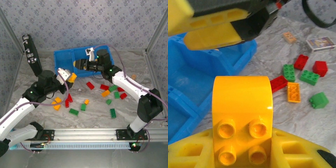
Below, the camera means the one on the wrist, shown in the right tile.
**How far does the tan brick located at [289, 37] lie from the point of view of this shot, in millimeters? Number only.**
560

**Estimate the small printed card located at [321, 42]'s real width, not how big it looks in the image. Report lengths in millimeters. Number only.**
89

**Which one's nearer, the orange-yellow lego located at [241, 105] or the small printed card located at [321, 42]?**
orange-yellow lego

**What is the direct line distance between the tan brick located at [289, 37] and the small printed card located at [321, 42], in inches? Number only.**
4.8

